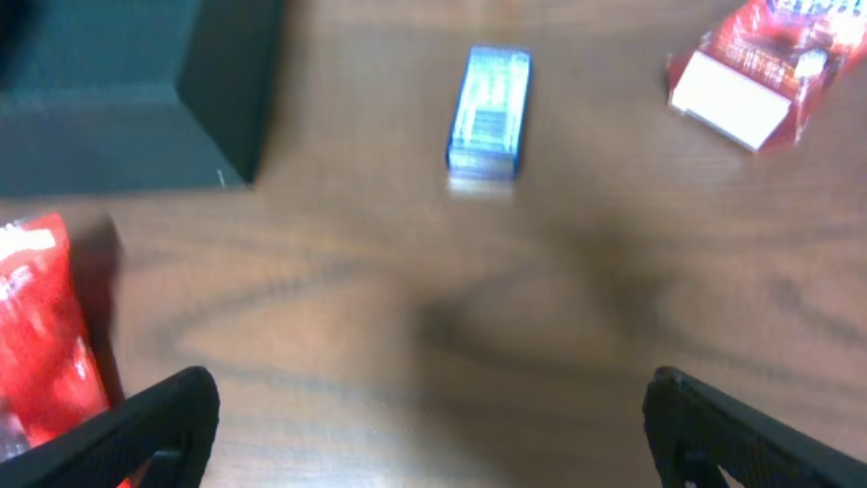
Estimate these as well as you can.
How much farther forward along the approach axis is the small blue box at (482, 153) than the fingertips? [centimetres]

16.1

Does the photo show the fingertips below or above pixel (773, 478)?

above

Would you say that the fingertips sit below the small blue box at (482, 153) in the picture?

yes

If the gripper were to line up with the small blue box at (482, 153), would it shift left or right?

right

